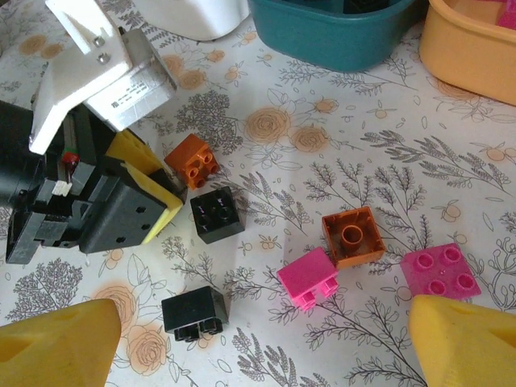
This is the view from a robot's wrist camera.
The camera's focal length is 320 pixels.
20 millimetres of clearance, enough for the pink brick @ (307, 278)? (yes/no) No.
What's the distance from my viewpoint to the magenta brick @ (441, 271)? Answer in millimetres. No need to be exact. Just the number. 183
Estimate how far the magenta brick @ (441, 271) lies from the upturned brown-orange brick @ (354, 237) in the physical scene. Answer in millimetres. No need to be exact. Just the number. 53
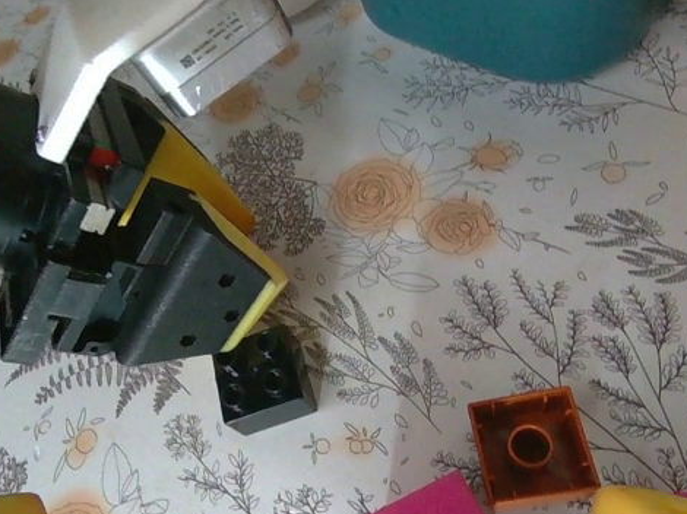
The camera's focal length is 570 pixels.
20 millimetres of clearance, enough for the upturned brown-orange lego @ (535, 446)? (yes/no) No.
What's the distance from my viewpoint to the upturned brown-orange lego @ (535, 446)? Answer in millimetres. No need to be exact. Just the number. 174
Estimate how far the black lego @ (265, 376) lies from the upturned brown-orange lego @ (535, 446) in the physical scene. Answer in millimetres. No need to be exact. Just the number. 93
